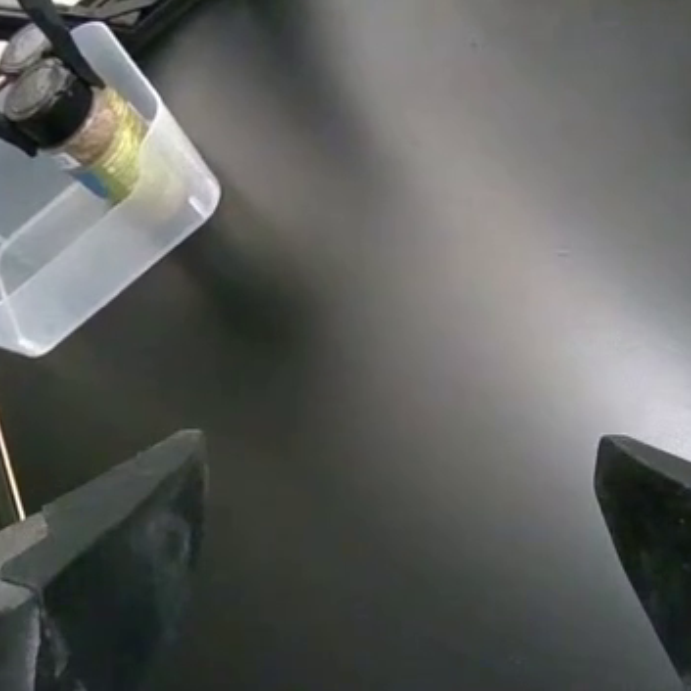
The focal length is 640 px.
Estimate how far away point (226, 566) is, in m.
0.325
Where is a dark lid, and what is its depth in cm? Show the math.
Pixel: (49, 100)
Opposite edges: (22, 132), (72, 74)
Span in the image = sqrt((72 - 22)^2 + (132 - 74)^2) = 77 px
Actual span ≈ 4.0 cm
Depth = focal length * actual span / span in the image = 640 * 4.0 / 77 = 33.2 cm
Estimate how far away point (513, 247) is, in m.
0.337
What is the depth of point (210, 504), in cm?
34.3
